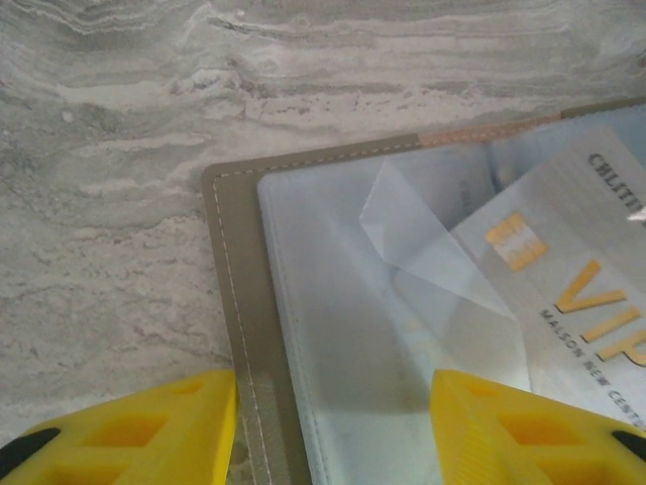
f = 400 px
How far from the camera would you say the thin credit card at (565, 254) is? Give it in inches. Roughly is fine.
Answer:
4 in.
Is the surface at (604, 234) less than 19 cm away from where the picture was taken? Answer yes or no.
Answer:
Yes.
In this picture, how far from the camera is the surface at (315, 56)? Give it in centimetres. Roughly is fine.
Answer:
11 cm.
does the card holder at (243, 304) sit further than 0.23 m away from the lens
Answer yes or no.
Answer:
No.
